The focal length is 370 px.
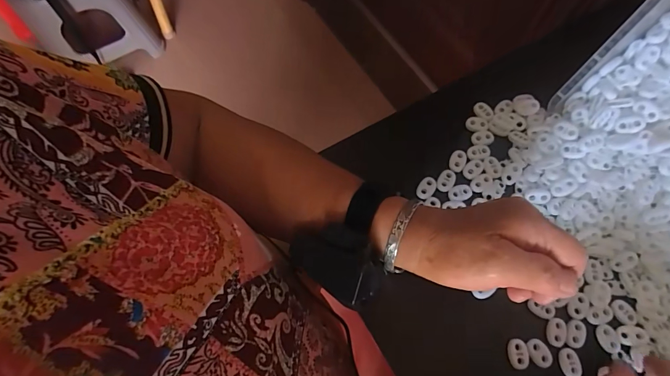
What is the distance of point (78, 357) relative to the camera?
0.153 meters

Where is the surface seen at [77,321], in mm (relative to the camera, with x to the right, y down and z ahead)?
(-101, 53, 155)

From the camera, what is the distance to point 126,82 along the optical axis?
0.262 meters

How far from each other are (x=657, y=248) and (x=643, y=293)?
40 mm

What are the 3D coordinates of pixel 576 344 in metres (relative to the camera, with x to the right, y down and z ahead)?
(0.197, 0.128, 0.291)

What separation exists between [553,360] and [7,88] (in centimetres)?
38.9

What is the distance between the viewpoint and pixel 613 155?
321mm

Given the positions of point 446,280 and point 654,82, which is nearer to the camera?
point 446,280

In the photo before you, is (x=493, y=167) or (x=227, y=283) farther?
(x=493, y=167)

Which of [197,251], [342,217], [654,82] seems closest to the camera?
[197,251]

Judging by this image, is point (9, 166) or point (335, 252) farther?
point (335, 252)

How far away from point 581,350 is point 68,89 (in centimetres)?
40.3

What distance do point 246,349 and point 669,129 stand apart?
1.204 feet

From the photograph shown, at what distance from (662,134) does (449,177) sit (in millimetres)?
179

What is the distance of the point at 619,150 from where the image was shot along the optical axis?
12.27 inches

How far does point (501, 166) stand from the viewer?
350 mm

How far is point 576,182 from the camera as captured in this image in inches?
12.68

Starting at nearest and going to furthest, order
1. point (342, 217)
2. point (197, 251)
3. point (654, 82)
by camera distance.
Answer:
1. point (197, 251)
2. point (342, 217)
3. point (654, 82)

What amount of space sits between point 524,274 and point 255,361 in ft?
0.521

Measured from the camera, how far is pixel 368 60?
1.597 meters

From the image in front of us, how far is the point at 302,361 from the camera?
26.5cm

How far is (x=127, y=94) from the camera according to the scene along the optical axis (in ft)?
0.839

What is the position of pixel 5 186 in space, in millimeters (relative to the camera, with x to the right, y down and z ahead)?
(-137, -1, 167)
